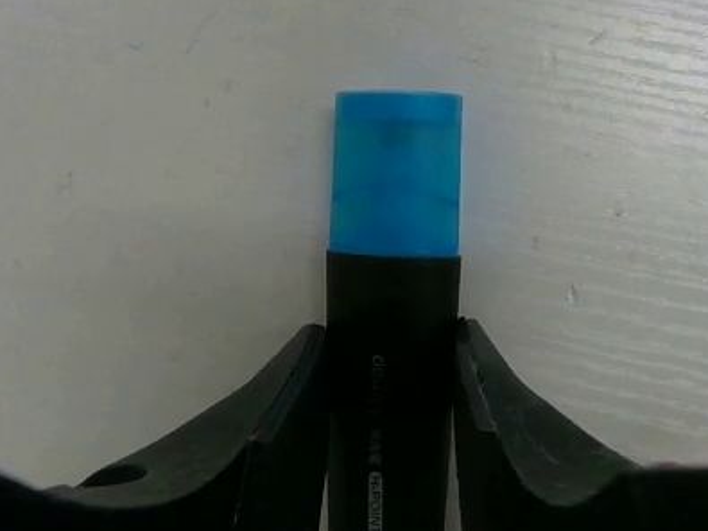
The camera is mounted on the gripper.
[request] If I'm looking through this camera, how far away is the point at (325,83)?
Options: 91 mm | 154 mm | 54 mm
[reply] 154 mm
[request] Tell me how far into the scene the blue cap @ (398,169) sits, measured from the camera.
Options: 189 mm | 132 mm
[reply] 132 mm
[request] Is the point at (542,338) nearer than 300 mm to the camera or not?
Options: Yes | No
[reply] Yes
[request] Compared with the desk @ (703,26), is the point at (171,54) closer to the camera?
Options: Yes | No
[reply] No
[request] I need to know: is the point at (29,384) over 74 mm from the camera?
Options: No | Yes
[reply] Yes
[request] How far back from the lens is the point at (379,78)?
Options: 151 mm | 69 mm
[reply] 151 mm
